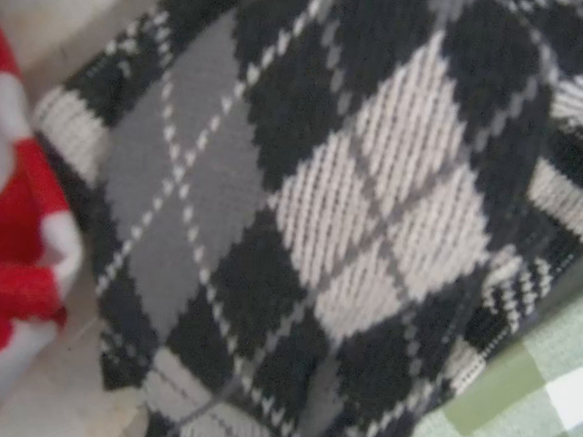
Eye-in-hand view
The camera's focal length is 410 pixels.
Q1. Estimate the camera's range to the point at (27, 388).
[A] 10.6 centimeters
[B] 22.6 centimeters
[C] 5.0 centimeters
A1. A

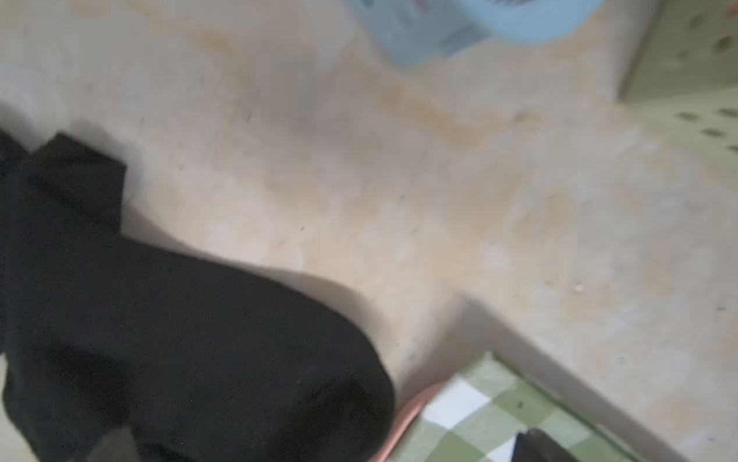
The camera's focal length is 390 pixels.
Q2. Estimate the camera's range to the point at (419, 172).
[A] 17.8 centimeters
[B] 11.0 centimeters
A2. A

